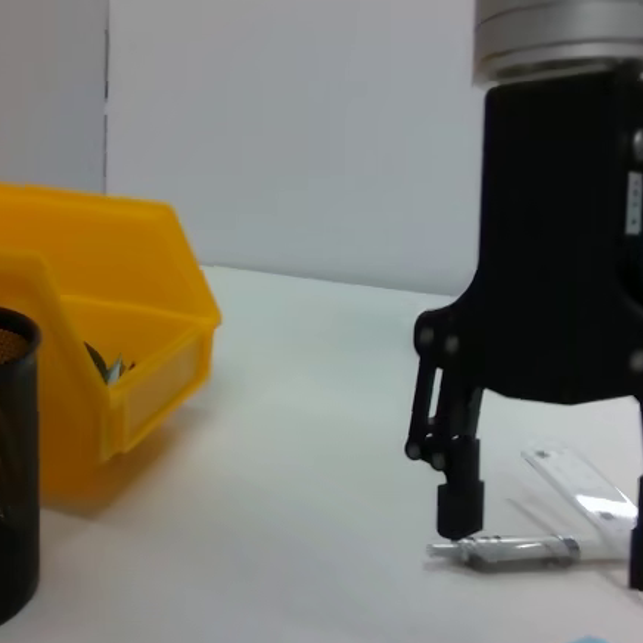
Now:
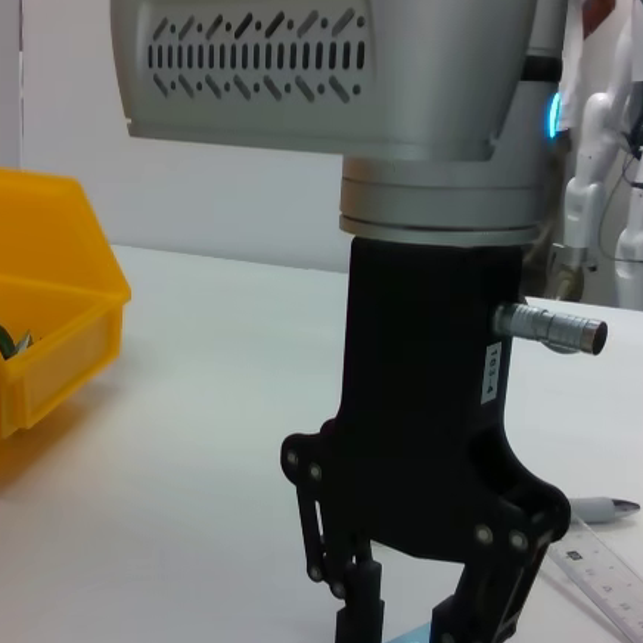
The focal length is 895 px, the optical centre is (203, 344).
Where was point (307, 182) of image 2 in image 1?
[391, 201]
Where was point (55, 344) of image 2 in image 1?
[152, 369]
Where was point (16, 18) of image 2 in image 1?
[103, 45]
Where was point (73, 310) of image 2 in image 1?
[165, 333]
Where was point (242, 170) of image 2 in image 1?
[325, 190]
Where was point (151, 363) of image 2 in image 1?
[239, 385]
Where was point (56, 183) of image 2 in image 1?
[150, 209]
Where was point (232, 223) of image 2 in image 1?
[314, 243]
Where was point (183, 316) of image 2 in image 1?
[268, 337]
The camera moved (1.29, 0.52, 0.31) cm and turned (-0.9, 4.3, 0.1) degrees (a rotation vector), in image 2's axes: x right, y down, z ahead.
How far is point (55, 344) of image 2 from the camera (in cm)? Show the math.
Match in image 1: (152, 369)
Lens distortion: small
With the camera's turn undone = (152, 369) rotated by (0.9, -4.3, -0.1) degrees = (84, 355)
Shift in x = 84 - 55 = 29 px
Pixels from centre = 84 - 203 = -119 px
Depth = (focal length * move right - pixels from centre * move ahead) / shift = (895 * 1.29 - (-119) * 0.31) / 29 = (1154.55 - (-36.89)) / 29 = 1191.44 / 29 = 41.1 cm
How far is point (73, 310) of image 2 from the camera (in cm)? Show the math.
Match in image 1: (165, 333)
Lens distortion: small
With the camera's turn undone = (165, 333) rotated by (0.9, -4.3, -0.1) degrees = (97, 319)
Shift in x = 97 - 73 = 24 px
Pixels from centre = 97 - 203 = -106 px
Depth = (focal length * move right - pixels from centre * move ahead) / shift = (895 * 1.29 - (-106) * 0.31) / 24 = (1154.55 - (-32.86)) / 24 = 1187.41 / 24 = 49.5 cm
